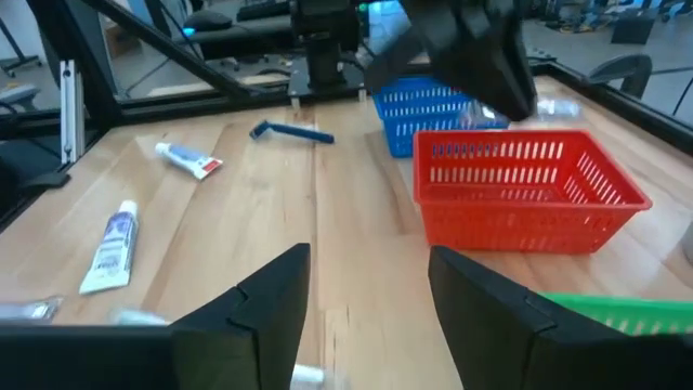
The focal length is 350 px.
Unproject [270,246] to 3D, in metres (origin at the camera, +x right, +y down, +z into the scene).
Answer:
(-0.065, 0.044, 0.311)

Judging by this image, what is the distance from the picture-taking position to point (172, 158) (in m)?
0.435

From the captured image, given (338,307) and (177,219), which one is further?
(177,219)

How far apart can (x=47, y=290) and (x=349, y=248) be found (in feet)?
0.836

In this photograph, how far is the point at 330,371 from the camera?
0.709 feet

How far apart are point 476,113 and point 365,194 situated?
0.146 metres

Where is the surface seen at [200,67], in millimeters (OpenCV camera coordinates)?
(-217, -196, 534)

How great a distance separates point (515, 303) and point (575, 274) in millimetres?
236

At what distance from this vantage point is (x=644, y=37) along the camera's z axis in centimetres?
321.5

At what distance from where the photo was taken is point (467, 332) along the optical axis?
8.1 centimetres

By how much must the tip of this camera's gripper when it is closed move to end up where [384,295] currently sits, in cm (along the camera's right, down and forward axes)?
(2.0, 5.4, 14.9)

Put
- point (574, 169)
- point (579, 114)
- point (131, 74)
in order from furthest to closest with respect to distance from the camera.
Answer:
point (131, 74), point (579, 114), point (574, 169)

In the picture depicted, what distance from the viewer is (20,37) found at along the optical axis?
4052 mm

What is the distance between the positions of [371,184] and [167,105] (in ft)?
1.308

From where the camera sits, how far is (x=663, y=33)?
133.51 inches

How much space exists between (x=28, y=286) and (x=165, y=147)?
0.697ft

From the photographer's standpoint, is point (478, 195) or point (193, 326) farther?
point (478, 195)

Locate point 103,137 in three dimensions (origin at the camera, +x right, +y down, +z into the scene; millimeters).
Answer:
(-371, -92, 541)

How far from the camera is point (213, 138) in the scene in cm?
49.9

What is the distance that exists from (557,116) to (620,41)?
3972 mm

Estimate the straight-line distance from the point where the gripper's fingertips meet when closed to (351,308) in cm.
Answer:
15.5

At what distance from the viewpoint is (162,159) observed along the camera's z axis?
0.462 metres

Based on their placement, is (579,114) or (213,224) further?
(579,114)

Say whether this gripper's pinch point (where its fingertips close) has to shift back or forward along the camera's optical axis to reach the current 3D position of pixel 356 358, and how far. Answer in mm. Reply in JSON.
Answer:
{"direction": "forward", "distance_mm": 112}

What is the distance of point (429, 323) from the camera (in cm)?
23.6

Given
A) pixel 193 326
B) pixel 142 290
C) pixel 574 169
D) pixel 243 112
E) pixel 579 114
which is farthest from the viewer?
pixel 243 112

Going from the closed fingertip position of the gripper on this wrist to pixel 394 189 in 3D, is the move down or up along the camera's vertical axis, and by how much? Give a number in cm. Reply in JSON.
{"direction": "up", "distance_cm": 2.6}
